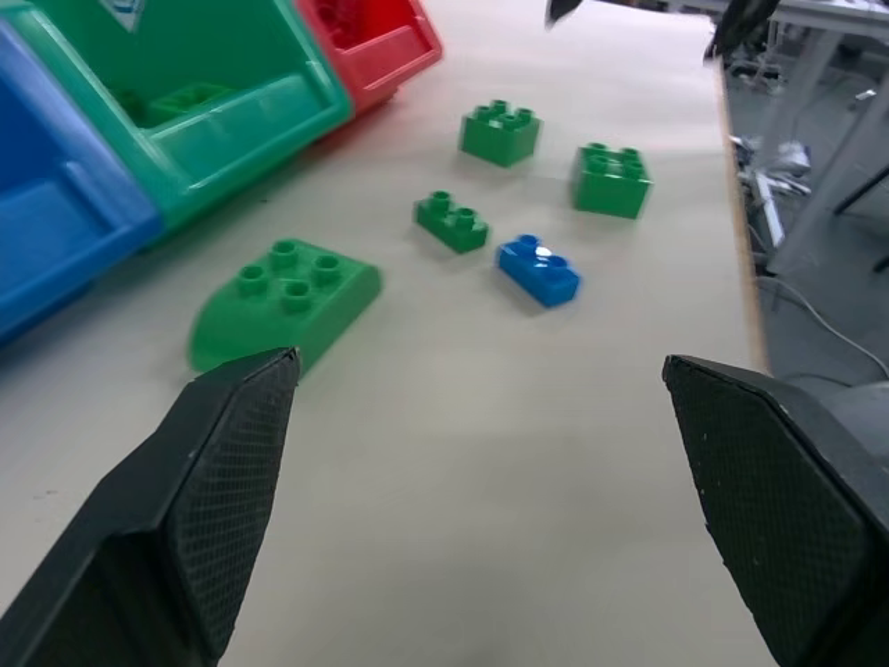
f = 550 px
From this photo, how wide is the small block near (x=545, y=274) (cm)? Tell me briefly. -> Somewhere near 1.6 cm.
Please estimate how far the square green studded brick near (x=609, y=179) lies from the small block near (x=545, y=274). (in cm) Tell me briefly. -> Somewhere around 8.1 cm.
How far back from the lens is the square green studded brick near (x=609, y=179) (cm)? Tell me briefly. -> I'd estimate 24.8 cm.
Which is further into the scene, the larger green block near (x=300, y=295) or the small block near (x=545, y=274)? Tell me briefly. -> I'd go with the small block.
